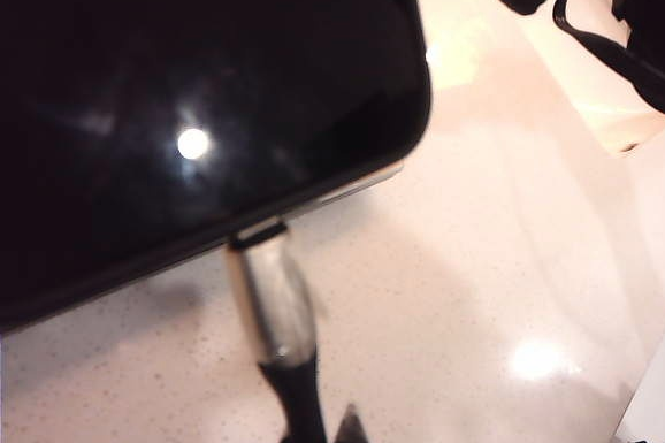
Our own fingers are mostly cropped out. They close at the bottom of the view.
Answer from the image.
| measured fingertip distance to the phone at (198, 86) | 0.07 m. |
